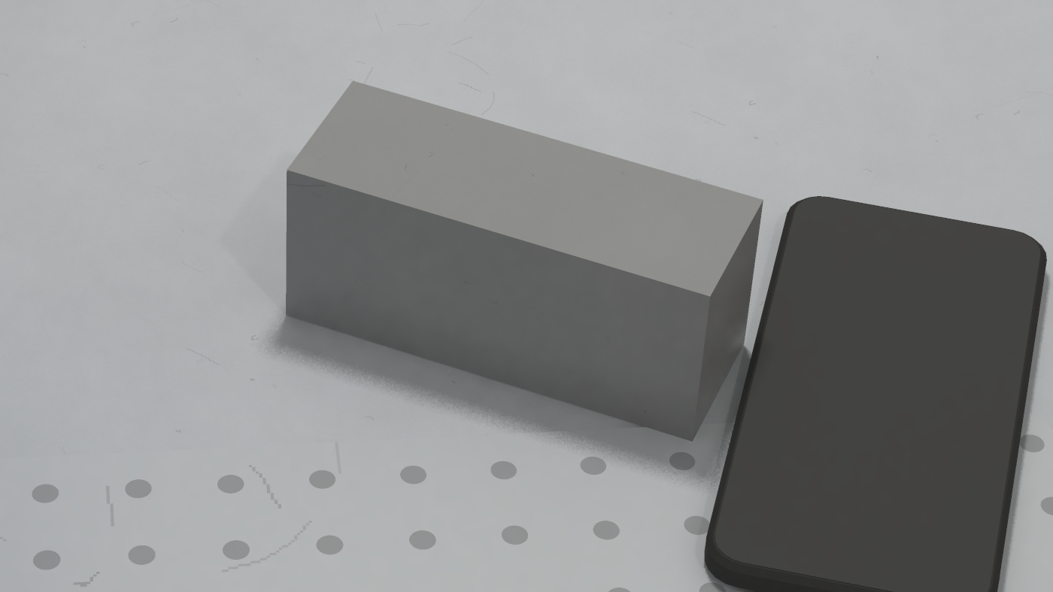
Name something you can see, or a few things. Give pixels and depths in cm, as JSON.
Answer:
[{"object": "phone", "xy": [880, 406], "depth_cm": 80.7}]

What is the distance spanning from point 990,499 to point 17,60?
0.309 metres

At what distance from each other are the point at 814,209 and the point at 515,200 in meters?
0.105

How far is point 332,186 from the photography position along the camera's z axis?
79.8 centimetres

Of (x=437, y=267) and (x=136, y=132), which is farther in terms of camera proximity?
(x=136, y=132)

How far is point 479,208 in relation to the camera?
0.793 metres

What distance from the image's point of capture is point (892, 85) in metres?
0.922

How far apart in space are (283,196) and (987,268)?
190mm

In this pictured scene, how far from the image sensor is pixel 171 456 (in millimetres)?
791

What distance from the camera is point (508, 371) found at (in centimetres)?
81.5

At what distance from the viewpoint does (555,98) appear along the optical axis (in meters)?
0.908

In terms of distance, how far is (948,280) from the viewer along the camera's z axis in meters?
0.845

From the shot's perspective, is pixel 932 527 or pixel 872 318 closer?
pixel 932 527

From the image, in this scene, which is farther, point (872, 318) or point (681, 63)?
point (681, 63)

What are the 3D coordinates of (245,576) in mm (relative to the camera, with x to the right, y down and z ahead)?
(-67, 67, 762)

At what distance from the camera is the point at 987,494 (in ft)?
2.576

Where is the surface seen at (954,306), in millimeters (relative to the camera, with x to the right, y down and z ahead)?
(112, 3, 837)

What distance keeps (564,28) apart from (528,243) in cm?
16.2
